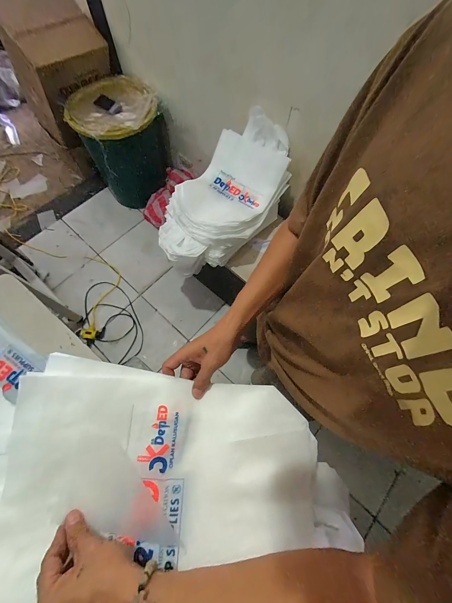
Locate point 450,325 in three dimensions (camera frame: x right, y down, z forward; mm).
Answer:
(165, 18, 185)

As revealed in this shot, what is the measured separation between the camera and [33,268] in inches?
53.10

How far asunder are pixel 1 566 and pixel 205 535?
0.24m

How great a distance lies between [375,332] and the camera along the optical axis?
0.25 m

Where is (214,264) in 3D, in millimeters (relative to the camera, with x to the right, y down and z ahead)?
(-47, -154, 1053)

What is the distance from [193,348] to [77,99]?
1.49 metres

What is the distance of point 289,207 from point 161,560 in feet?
3.70

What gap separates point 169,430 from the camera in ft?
1.24

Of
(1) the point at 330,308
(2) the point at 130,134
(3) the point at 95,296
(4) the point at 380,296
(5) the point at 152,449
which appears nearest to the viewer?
(4) the point at 380,296

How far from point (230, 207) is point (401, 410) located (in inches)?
35.76

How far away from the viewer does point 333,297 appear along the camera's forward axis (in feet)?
1.01

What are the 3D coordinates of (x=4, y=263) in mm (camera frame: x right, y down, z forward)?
(-1045, -178, 1185)

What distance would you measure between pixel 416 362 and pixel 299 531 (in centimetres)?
30.7

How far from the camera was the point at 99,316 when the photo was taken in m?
1.37

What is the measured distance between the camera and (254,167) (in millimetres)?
1011

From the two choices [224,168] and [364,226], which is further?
[224,168]

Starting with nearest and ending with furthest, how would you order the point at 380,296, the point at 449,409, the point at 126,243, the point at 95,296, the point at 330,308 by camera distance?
the point at 449,409 → the point at 380,296 → the point at 330,308 → the point at 95,296 → the point at 126,243

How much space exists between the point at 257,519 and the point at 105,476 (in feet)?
0.72

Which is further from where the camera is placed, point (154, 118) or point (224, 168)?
point (154, 118)

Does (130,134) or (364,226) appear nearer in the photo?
(364,226)

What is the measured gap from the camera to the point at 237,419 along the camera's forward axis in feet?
1.25

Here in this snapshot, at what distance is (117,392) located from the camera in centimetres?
37.5

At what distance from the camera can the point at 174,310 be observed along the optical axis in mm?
1422
